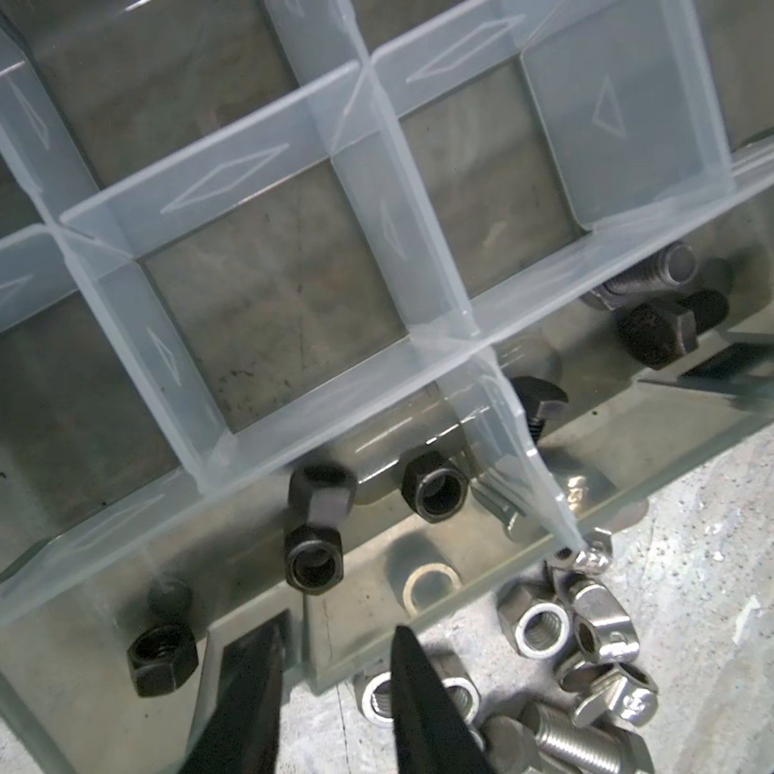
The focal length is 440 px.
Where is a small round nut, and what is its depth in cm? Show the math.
Location: (535, 622)
Endpoints: (508, 640), (560, 603)
Apparent span = √((560 − 508)² + (640 − 603)²) = 64 px
True span ≈ 2.5 cm
Depth = focal length × true span / apparent span = 440 × 2.5 / 64 = 17.2 cm
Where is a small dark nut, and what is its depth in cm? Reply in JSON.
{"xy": [161, 654], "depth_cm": 14.6}
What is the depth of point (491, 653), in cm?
18.4
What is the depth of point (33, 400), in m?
0.145
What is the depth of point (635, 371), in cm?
17.1
